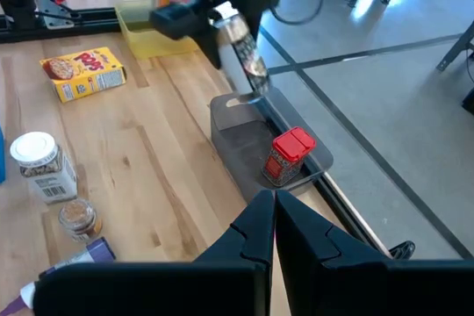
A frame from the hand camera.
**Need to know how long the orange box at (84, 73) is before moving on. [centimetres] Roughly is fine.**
12 cm

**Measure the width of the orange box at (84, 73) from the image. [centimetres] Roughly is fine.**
8 cm

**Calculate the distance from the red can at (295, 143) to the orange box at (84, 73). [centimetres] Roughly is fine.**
39 cm

